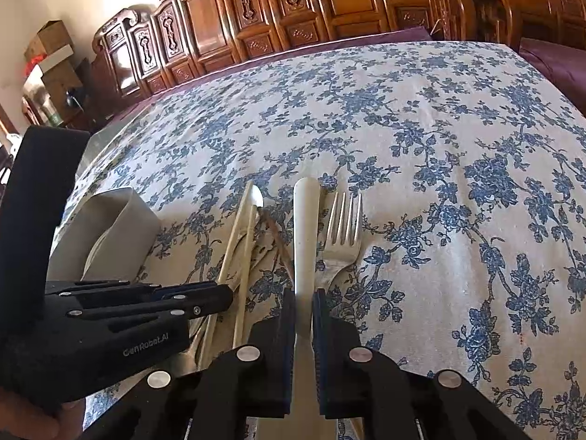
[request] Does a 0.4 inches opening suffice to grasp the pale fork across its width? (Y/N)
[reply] N
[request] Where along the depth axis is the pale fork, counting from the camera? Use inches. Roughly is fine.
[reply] 8
